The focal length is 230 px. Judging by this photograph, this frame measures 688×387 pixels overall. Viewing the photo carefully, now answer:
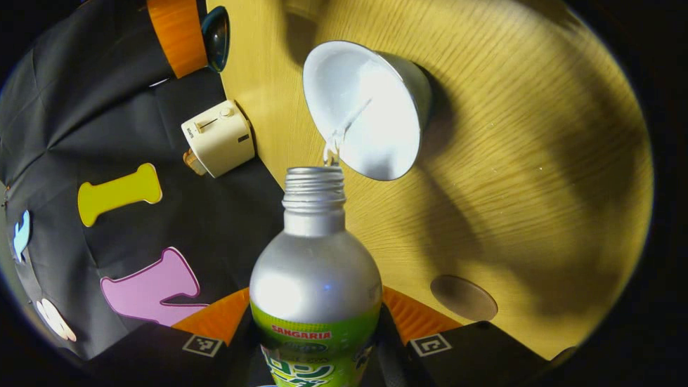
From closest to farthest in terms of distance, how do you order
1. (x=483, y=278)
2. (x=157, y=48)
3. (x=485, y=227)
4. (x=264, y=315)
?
(x=264, y=315), (x=485, y=227), (x=483, y=278), (x=157, y=48)

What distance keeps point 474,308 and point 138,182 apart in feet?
2.54

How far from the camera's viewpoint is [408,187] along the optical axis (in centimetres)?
18.1

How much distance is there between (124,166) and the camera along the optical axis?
423mm

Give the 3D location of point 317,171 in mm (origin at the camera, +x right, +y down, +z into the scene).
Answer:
(-10, -9, 83)

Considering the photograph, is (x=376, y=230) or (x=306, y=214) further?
(x=376, y=230)

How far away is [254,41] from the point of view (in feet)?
0.68

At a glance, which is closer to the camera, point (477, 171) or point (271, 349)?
point (271, 349)

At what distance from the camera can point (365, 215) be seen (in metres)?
0.29

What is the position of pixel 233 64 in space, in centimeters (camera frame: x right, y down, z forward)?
(-20.1, -27.9, 32.1)

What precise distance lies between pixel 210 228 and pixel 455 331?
0.54 m

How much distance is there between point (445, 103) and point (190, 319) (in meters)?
0.18

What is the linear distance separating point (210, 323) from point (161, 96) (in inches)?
27.07

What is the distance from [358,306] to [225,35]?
176 mm

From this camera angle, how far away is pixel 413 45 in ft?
0.29

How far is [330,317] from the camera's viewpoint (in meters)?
0.07

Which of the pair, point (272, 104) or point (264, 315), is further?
point (272, 104)

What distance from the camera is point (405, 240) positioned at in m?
0.24

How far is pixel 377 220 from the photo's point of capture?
27.1 cm

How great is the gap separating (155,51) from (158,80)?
5.30 inches

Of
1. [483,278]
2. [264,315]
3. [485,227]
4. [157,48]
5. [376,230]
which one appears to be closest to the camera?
[264,315]

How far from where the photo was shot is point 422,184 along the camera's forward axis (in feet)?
0.54

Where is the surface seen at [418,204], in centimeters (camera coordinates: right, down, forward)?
(6.4, 1.1, 18.4)
